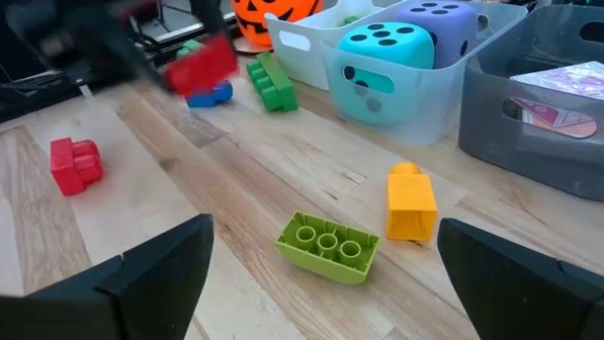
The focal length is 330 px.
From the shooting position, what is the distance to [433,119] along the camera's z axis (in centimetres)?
30.1

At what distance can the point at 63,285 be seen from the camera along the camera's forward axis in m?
0.061

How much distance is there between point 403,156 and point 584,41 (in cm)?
24.0

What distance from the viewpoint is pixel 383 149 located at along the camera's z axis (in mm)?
325

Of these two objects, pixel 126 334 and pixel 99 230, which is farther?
pixel 99 230

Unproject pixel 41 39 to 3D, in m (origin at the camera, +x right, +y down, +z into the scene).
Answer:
(-0.181, -0.091, 0.227)

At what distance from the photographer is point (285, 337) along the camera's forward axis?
0.195m

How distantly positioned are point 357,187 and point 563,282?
0.222 m

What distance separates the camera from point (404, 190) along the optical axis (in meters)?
0.235

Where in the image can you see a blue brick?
(210, 94)

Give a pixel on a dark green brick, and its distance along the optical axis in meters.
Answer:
(274,83), 0.400 meters

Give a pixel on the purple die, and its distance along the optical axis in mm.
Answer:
(440, 22), 348 mm

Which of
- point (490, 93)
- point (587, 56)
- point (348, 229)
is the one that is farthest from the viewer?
point (587, 56)

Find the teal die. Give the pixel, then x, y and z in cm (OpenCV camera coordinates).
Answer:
[379, 52], at (7.1, -10.7, 30.3)

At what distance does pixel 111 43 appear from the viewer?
0.783ft

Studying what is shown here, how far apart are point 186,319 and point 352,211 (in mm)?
193

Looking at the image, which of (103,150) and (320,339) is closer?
(320,339)

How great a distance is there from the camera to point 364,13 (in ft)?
1.735

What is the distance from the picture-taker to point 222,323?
205mm

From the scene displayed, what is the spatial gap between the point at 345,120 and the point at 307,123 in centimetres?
4.3

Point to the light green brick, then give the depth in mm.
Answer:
(329,246), 225 mm

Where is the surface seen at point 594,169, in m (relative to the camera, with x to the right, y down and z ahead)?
(0.205, 0.000, 0.232)
